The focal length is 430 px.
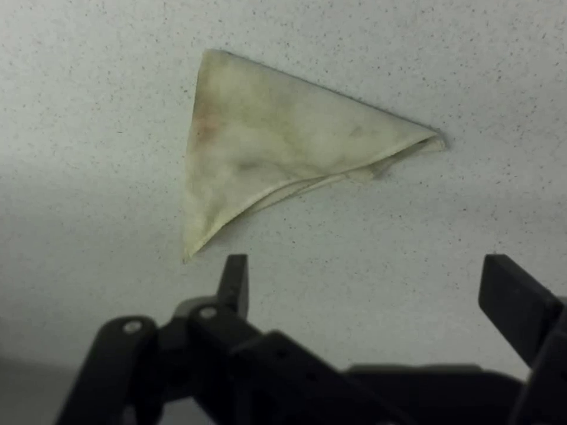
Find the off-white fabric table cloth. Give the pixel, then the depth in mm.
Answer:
(277,133), 359 mm

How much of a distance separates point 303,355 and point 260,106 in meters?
0.282

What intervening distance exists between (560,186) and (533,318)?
0.966 ft

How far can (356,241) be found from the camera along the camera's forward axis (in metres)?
0.423

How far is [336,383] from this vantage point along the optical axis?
0.273ft

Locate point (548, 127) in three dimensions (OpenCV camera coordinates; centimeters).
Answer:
(20.8, -6.7, 34.2)

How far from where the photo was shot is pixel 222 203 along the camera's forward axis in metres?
0.406

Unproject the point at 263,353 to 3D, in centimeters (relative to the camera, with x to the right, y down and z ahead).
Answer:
(-0.4, 3.0, 9.2)

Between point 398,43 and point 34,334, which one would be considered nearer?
point 398,43

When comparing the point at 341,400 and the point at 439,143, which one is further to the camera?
the point at 439,143

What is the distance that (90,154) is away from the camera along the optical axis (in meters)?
0.408

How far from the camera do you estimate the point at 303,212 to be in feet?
1.349

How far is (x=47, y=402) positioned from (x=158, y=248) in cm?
29.0

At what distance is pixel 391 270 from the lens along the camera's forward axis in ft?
1.434

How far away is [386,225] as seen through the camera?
0.409 metres

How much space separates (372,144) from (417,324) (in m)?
0.227

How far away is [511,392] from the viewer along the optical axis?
3.50 inches

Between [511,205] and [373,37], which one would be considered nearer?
[373,37]
